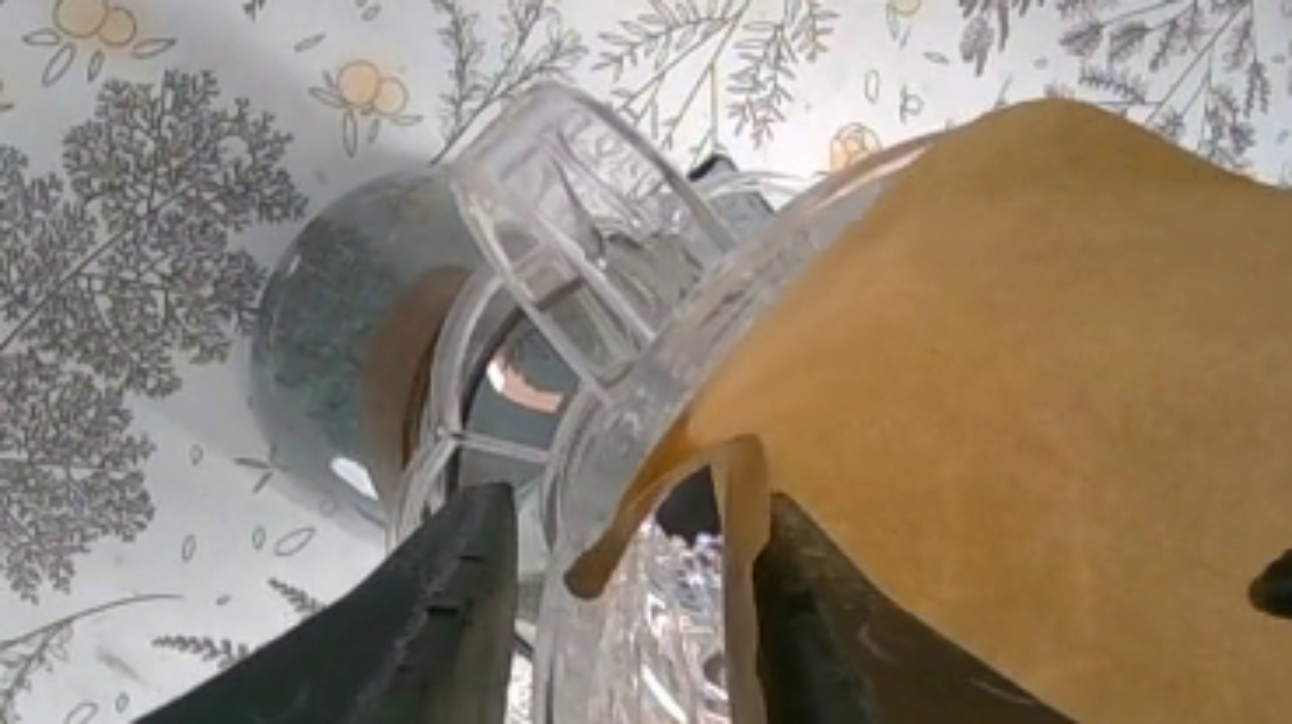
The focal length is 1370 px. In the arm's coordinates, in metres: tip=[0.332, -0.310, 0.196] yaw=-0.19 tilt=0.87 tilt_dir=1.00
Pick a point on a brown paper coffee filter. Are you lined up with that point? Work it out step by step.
Brown paper coffee filter: pixel (1129, 407)
Spot straight below the gripper: (311, 372)
Offset right in the picture ≈ 0.053 m
Offset up in the picture ≈ 0.012 m (as if seen from straight overhead; perspective puts the point's pixel below the landing spot)
Picture right, in the arm's axes = (cos(yaw), sin(yaw)) = (cos(-0.19), sin(-0.19)) = (0.982, -0.189)
Picture up, in the arm's axes = (-sin(yaw), cos(yaw)) = (0.189, 0.982)
Move = offset right × picture right + offset up × picture up = 0.053 × (0.982, -0.189) + 0.012 × (0.189, 0.982) = (0.054, 0.002) m
Target = tip + move = (0.332, -0.310) + (0.054, 0.002) = (0.386, -0.308) m
Distance to move = √(0.054² + 0.002²) = 0.054 m
Lined up (within 0.02 m)? 0.054 ≥ 0.02, so no
